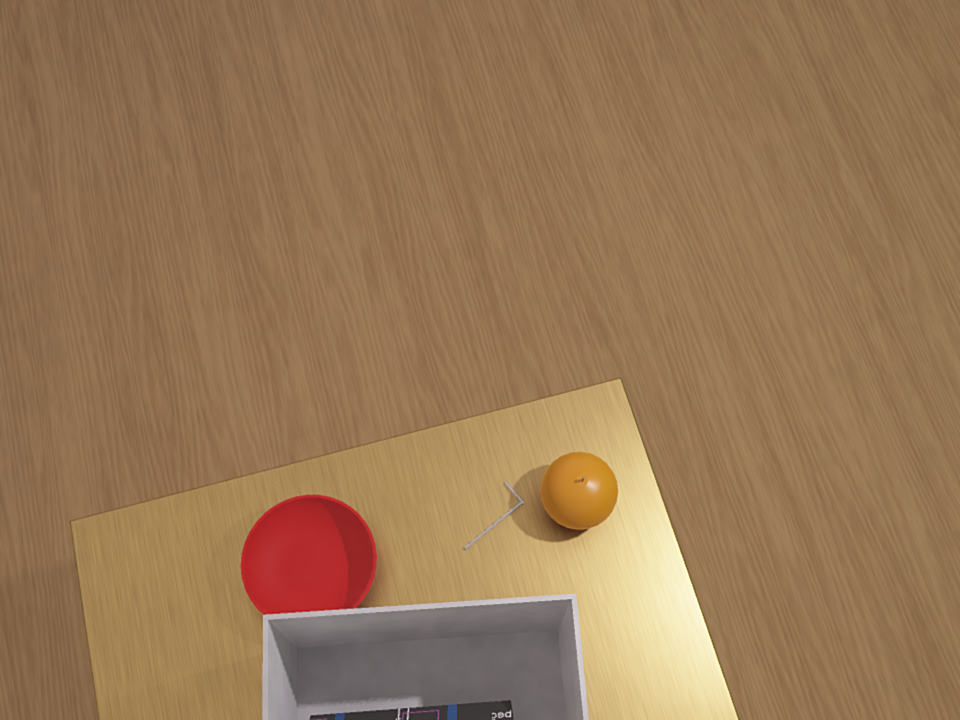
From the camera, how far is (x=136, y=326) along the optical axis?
87.85 inches

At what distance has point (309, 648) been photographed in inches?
43.21

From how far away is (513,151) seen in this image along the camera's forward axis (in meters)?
2.385

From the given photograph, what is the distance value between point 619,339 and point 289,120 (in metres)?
0.839

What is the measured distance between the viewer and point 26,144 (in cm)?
238.5

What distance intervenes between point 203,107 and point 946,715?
6.092 feet

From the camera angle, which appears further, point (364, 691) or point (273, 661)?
point (364, 691)

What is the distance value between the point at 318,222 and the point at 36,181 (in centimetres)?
59.2

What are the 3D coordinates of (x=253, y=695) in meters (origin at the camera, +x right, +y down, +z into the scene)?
(-0.215, 0.318, 1.084)

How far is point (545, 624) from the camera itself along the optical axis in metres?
1.067

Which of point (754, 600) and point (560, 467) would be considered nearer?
point (560, 467)

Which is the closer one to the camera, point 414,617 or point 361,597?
point 414,617

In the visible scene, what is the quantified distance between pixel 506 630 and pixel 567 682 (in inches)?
3.15

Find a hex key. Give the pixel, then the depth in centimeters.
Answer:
(500, 519), 114.5 centimeters

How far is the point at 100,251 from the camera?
2292 millimetres

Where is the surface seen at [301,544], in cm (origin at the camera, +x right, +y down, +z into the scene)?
(-17.7, 18.3, 113.4)

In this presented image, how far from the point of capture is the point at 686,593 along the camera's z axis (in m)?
1.122

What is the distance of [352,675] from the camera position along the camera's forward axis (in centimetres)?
108.8
